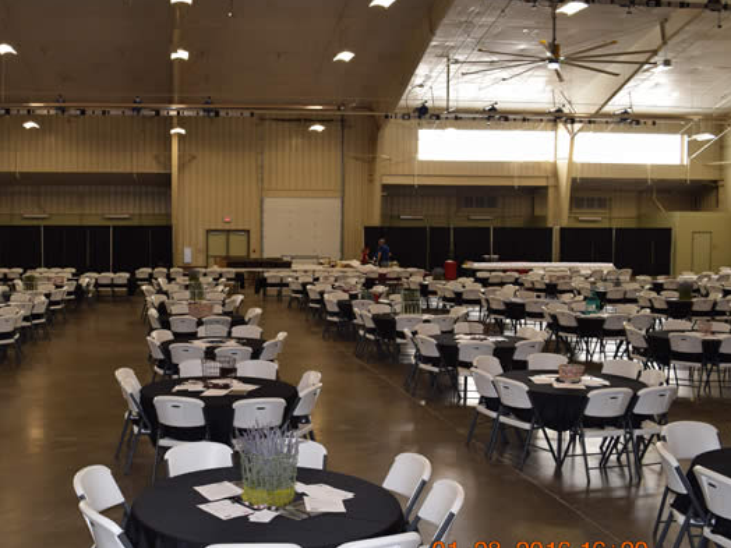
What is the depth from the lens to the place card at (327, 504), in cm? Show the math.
Edge pixels: (304, 504), (345, 508)
Actual size across the line of sight ≈ 19.0 cm
Apparent size = √((345 - 304)² + (508 - 504)²) = 41 px
Focal length ≈ 800 px
Distance = focal length × actual size / apparent size = 800 × 19.0 / 41 = 370.7 cm
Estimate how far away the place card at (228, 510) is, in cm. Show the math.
Edge pixels: (197, 505), (253, 512)
Actual size across the line of sight ≈ 24.9 cm
Apparent size = √((253 - 197)² + (512 - 505)²) = 56 px
Distance = focal length × actual size / apparent size = 800 × 24.9 / 56 = 355.7 cm
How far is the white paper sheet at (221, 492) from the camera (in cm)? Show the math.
Edge pixels: (200, 494), (240, 487)
Actual size across the line of sight ≈ 19.6 cm
Apparent size = √((240 - 200)² + (494 - 487)²) = 41 px
Distance = focal length × actual size / apparent size = 800 × 19.6 / 41 = 382.4 cm
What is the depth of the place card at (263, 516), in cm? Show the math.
Edge pixels: (247, 515), (277, 515)
Actual size across the line of sight ≈ 13.2 cm
Apparent size = 277 - 247 = 30 px
Distance = focal length × actual size / apparent size = 800 × 13.2 / 30 = 352.0 cm
